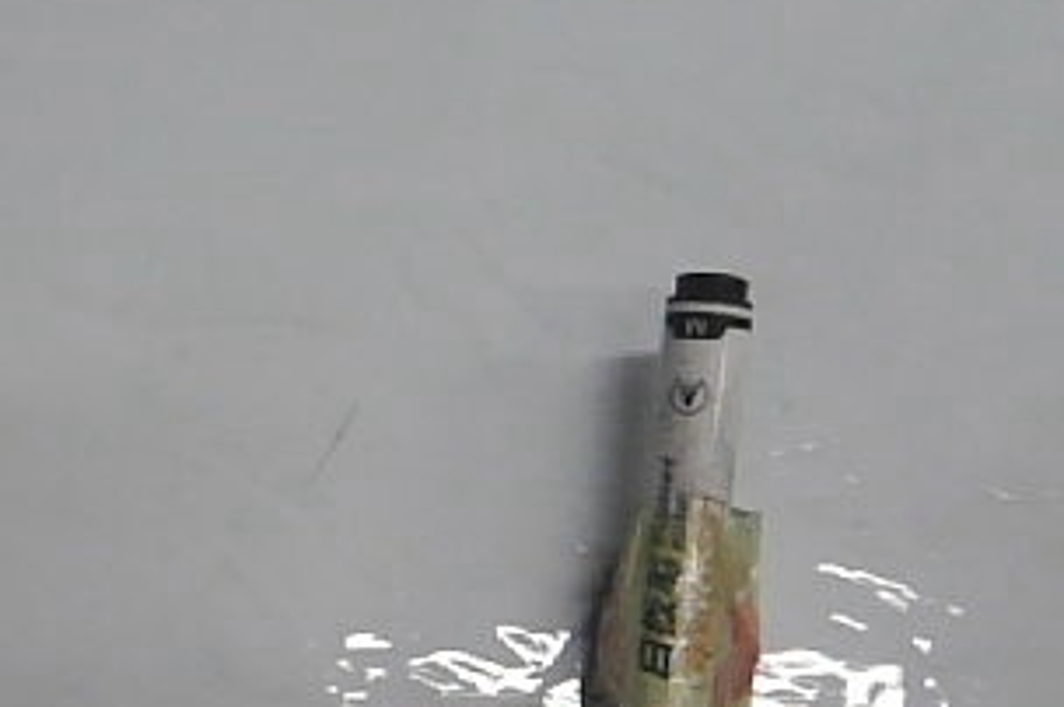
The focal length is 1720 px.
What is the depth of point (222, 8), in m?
0.321
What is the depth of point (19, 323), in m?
0.318
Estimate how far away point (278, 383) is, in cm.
32.1
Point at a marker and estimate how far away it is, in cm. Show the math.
Position in the image: (680, 642)
Edge pixels: (616, 660), (749, 662)
Size in pixels = sqrt((749 - 616)^2 + (662 - 660)^2) = 133 px
Physical size ≈ 2.5 cm
Distance = focal length * physical size / size in pixels = 1720 * 2.5 / 133 = 32.3 cm
